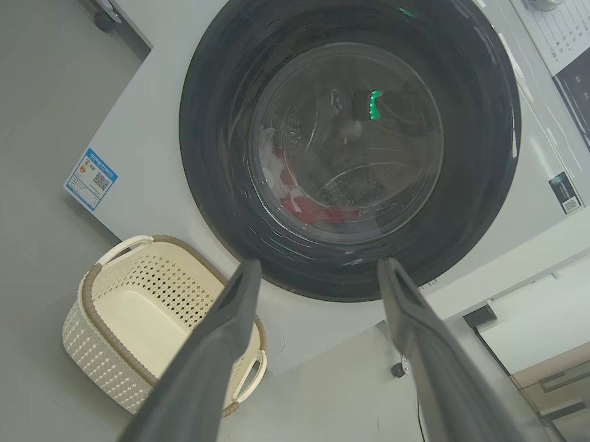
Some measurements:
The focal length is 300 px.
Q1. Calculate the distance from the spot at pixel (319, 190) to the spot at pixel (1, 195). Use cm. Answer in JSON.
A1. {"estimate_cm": 53.3}

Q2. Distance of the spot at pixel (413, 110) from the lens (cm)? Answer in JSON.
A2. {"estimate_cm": 42.4}

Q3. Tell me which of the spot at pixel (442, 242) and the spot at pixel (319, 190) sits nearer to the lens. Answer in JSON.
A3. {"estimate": "spot at pixel (442, 242)"}

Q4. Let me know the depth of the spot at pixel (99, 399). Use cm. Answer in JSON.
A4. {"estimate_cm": 44.2}

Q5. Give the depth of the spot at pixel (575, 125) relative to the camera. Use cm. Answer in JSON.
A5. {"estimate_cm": 36.7}

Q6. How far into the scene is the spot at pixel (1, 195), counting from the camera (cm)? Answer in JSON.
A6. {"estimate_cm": 51.5}

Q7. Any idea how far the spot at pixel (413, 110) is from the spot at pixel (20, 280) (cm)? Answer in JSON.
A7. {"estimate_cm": 63.5}

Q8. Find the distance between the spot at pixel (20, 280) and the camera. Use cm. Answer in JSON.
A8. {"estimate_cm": 46.2}

